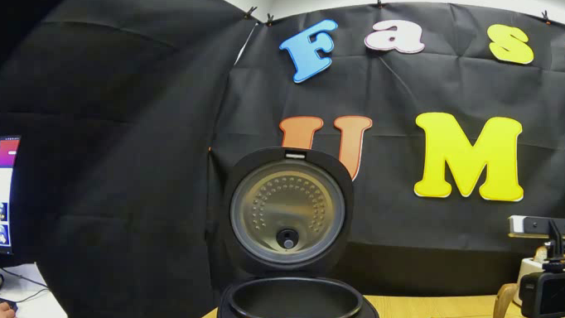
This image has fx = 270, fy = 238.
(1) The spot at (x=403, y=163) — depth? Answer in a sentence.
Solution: The range from the camera to the spot at (x=403, y=163) is 27.7 inches.
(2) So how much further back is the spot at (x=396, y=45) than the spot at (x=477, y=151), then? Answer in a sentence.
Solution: The spot at (x=396, y=45) is more remote from the camera than the spot at (x=477, y=151) by 8.9 inches.
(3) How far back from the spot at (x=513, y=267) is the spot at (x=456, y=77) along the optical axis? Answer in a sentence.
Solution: In this image, the spot at (x=456, y=77) is behind the spot at (x=513, y=267) by roughly 8.1 inches.
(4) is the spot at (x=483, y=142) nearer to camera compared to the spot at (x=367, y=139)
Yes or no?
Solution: Yes
